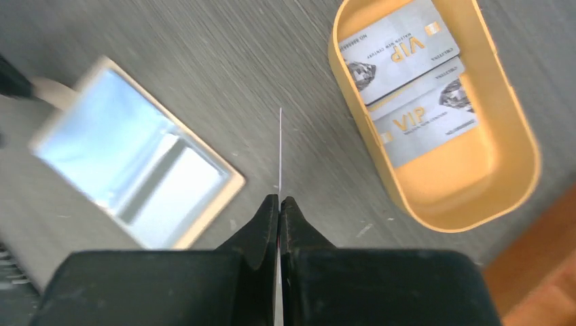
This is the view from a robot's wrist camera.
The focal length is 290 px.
Prompt: how far the spot at (x=76, y=265) from the spot at (x=79, y=186)
[centimeters]
Response: around 26.9 centimetres

Prompt: Find the distance between the spot at (x=489, y=136) and the camera. [centimeters]
Response: around 24.0 centimetres

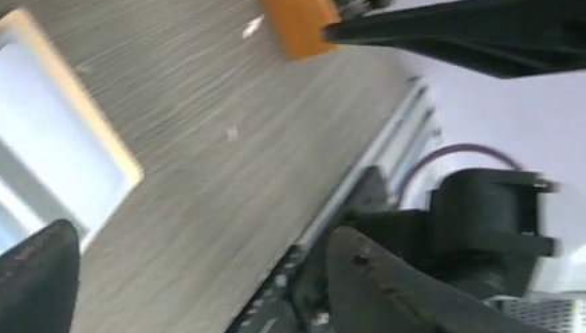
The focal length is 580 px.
Prompt: how far the spot at (x=482, y=110) from the spot at (x=396, y=325)
[centimeters]
Response: around 67.0 centimetres

Prompt: Find the distance between the spot at (x=345, y=224) and the camera. [centimeters]
Response: around 48.4 centimetres

